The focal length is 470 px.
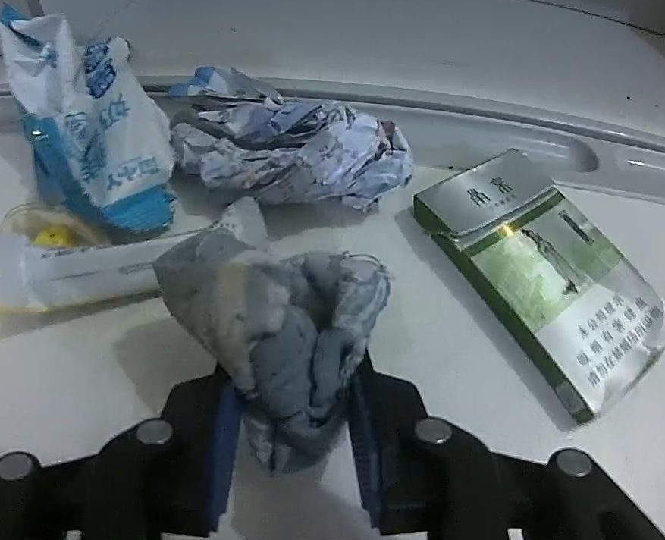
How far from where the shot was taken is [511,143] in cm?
20.2

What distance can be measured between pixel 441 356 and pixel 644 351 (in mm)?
72

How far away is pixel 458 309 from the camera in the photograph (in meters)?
0.155

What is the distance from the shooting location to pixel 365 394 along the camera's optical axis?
94 millimetres

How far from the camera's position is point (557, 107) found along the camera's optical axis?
218 millimetres

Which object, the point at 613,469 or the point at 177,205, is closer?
the point at 613,469

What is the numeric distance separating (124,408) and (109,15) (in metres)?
0.294

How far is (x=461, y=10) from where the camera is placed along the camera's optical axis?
0.918 ft

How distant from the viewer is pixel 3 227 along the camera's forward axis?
150mm

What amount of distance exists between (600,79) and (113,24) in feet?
1.112

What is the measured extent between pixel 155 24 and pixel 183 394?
0.285m

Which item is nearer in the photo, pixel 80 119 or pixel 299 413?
pixel 299 413

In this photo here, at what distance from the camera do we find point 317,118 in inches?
6.02

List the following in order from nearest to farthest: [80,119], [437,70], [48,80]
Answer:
[80,119] < [48,80] < [437,70]

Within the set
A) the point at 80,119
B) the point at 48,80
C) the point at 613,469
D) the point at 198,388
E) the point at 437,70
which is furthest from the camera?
the point at 437,70

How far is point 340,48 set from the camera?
246 millimetres

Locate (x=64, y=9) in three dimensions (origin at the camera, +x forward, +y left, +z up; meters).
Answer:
(0.231, 0.173, 0.168)

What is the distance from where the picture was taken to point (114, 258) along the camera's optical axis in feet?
0.464

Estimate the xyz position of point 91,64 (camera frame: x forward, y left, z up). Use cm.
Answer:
(18.6, 11.5, 9.8)

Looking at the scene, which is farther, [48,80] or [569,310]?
[48,80]

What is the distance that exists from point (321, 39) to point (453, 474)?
0.824 ft

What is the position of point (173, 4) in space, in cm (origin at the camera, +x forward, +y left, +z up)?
(29.3, 11.7, 19.8)

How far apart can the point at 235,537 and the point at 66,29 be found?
208mm
